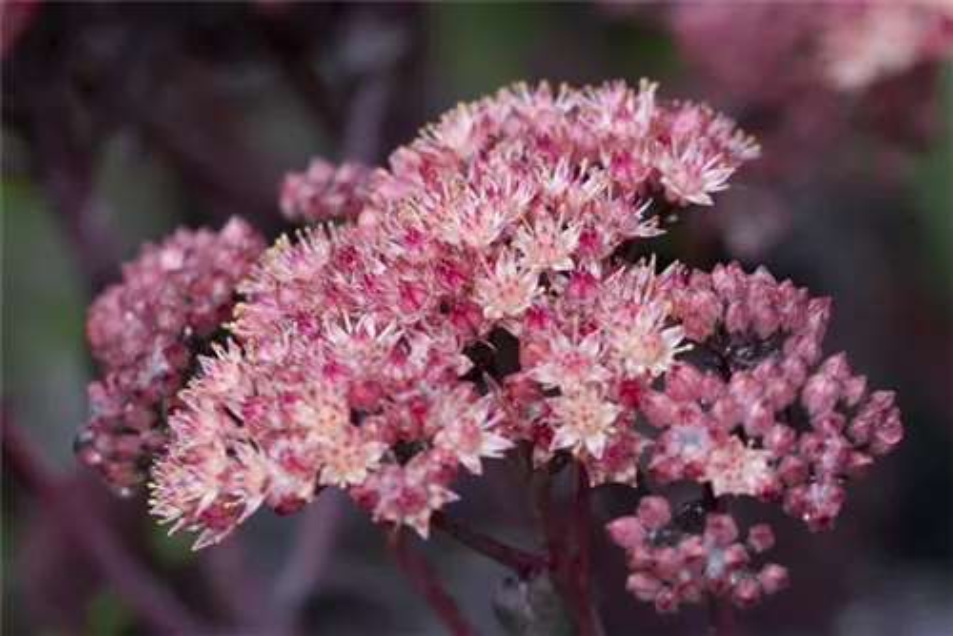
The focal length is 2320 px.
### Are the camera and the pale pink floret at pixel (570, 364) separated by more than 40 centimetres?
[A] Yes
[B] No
B

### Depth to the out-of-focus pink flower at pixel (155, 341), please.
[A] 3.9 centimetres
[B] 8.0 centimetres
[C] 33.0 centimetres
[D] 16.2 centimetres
C

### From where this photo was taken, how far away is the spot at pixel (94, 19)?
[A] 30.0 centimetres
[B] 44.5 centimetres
B

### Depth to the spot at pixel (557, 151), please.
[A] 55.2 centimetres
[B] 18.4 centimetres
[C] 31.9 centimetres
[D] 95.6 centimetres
C

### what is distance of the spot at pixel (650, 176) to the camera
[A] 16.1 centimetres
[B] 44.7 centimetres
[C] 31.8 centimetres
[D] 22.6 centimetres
C

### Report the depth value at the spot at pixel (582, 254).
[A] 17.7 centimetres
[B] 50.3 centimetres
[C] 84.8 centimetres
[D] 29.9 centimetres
D

